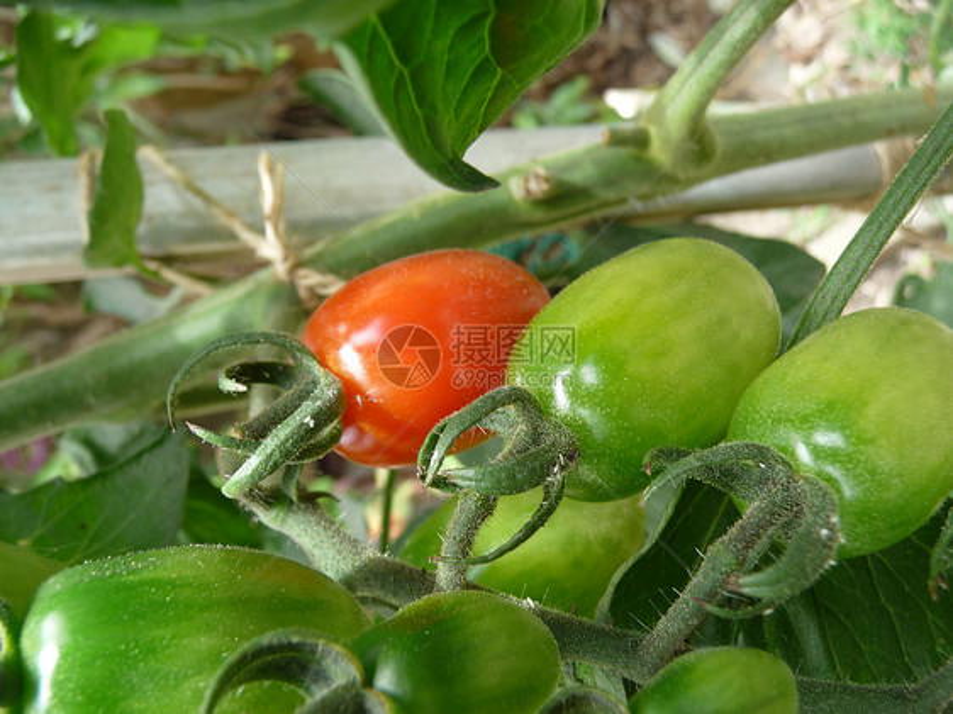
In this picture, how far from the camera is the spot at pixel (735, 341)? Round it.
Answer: 16 cm
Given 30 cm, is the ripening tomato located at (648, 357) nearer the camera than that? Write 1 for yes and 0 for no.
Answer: 1
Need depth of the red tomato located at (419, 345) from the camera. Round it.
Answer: 17 cm
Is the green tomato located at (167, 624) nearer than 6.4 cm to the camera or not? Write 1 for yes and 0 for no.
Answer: 0
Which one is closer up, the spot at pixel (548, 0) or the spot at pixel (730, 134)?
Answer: the spot at pixel (548, 0)
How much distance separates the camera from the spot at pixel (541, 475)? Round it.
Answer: 15 cm
